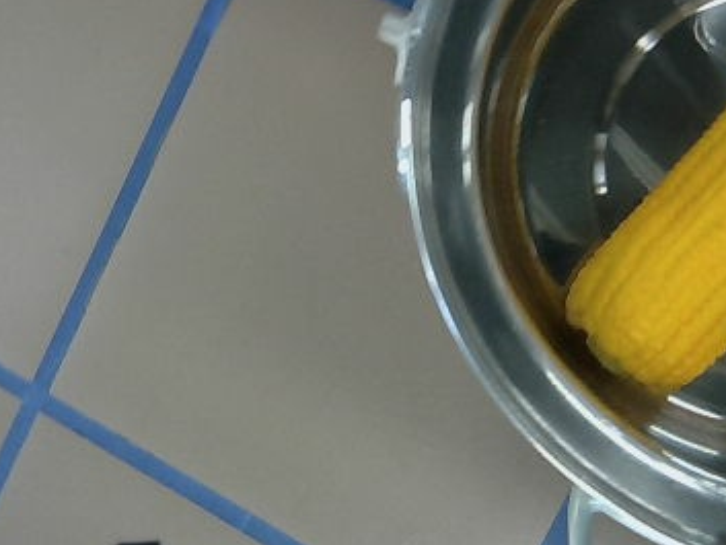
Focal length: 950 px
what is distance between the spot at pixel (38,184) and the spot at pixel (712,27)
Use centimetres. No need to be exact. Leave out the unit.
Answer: 30
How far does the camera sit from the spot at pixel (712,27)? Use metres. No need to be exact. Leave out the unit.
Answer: 0.35
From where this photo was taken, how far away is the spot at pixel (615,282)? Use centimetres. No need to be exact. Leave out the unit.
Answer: 30
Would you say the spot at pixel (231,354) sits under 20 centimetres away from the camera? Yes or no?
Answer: no
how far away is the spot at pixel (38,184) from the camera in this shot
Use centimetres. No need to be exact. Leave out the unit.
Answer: 45
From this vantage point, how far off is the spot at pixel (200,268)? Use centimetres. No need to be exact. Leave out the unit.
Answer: 43
